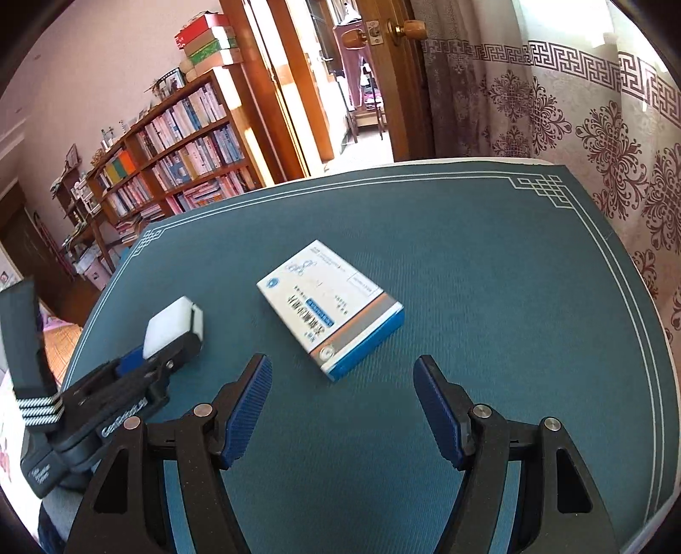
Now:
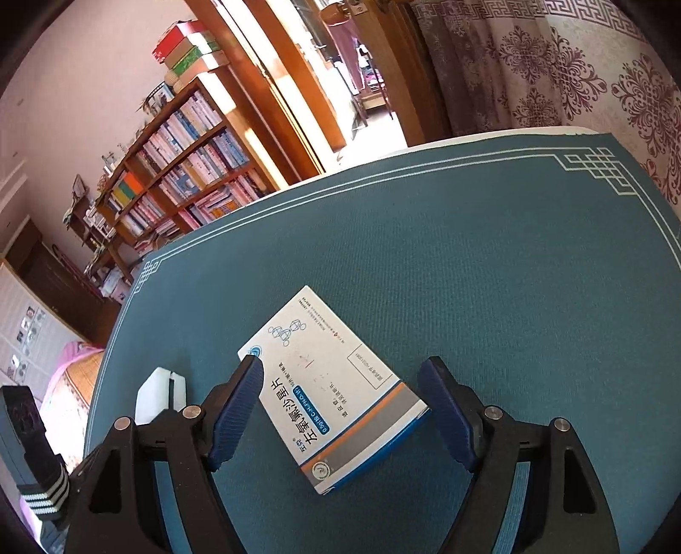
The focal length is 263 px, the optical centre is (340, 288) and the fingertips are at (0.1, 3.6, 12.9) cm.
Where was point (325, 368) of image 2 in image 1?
[331, 287]
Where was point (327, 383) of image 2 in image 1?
[333, 295]
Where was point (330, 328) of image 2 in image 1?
[334, 264]
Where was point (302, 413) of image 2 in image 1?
[313, 315]
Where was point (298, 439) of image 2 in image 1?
[309, 333]
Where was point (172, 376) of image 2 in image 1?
[193, 307]
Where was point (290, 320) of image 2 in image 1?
[303, 260]
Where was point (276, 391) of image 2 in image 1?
[292, 304]
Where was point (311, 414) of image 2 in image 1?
[320, 315]
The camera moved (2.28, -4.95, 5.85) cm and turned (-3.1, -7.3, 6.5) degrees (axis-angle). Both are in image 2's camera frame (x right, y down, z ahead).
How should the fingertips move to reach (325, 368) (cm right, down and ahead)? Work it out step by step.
Match in image 1: (331, 287)
Lens distortion: small
With the camera's turn undone = (331, 287) rotated by (3.1, 7.3, -6.5) degrees = (364, 272)
Parallax in y = 272 − 368 = -96 px
Pixels from centre = 272 − 288 = -16 px
Depth = (focal length × move down − pixels from centre × move ahead) ÷ parallax = (263 × (-4.95) − (-16) × 5.85) ÷ (-96) = (-1301.85 − (-93.6)) ÷ (-96) = -1208.25 ÷ (-96) = 12.6 cm
Right of the camera ≈ -0.8 cm
Down from the camera ≈ 4.0 cm
Offset = (right, down, depth) − fingertips = (-0.8, 4.0, 12.6) − (0.1, 3.6, 12.9) = (-0.9, 0.4, -0.3) cm
If I closed now, would that point be between the fingertips? yes
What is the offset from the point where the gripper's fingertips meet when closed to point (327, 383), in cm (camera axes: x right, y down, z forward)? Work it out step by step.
Match in image 1: (333, 295)
Lens distortion: small
With the camera's turn undone = (333, 295) rotated by (3.1, 7.3, -6.5) degrees = (367, 280)
Parallax in y = 280 − 383 = -103 px
Pixels from centre = 280 − 288 = -8 px
Depth = (focal length × move down − pixels from centre × move ahead) ÷ parallax = (263 × (-4.95) − (-8) × 5.85) ÷ (-103) = (-1301.85 − (-46.8)) ÷ (-103) = -1255.05 ÷ (-103) = 12.2 cm
Right of the camera ≈ -0.6 cm
Down from the camera ≈ 4.6 cm
Offset = (right, down, depth) − fingertips = (-0.6, 4.6, 12.2) − (0.1, 3.6, 12.9) = (-0.7, 1.0, -0.7) cm
If I closed now, would that point be between the fingertips? yes
